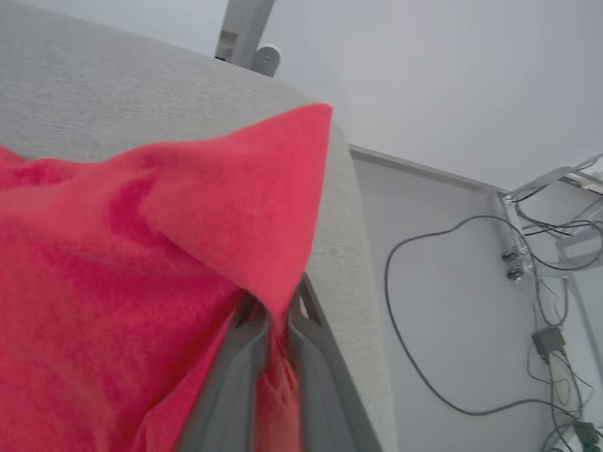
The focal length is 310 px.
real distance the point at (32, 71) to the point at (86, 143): 0.083 metres.
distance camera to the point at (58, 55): 0.244 metres.
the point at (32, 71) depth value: 0.224 metres.
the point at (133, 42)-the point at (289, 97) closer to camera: The point at (133, 42).
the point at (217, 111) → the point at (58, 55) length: 0.145 metres.
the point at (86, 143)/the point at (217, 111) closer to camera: The point at (86, 143).
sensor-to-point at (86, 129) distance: 0.225 metres.
